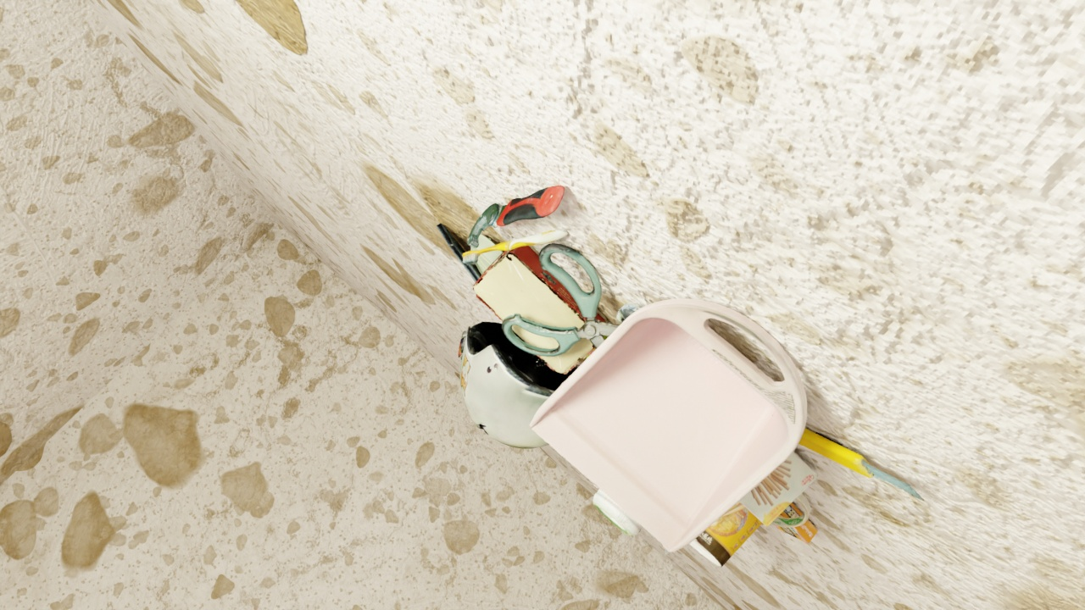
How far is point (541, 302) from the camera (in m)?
0.96
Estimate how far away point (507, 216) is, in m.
0.88
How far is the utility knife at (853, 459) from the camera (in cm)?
79.0
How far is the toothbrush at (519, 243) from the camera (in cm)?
93.8
